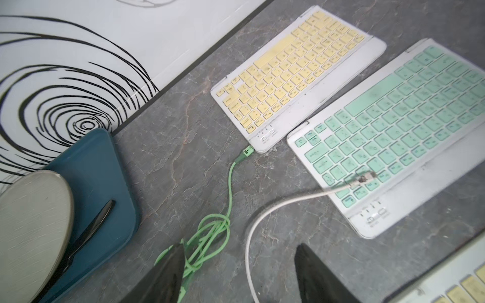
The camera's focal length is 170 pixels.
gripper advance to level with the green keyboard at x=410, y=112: 15.1 centimeters
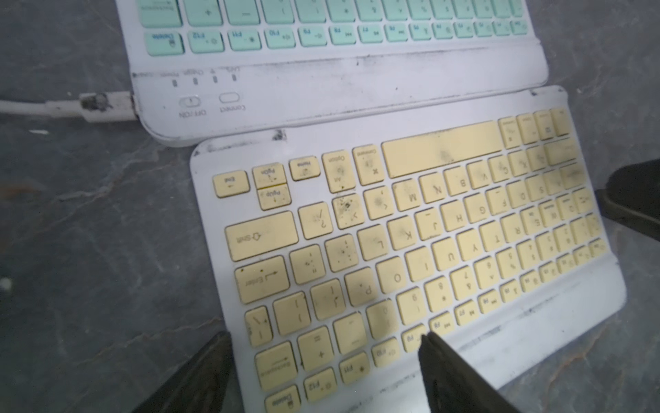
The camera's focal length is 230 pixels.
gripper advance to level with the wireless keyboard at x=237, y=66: 6.0 centimeters
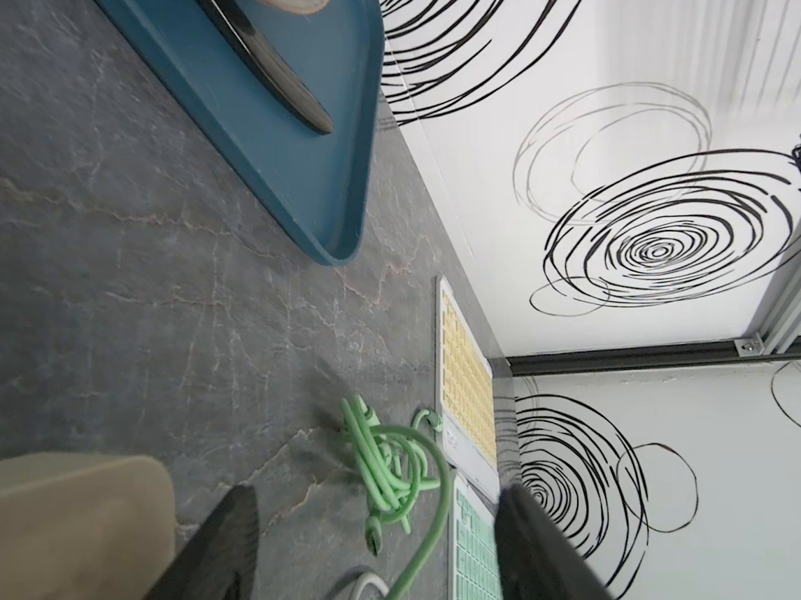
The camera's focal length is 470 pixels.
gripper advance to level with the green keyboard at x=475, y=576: 16.7 centimeters
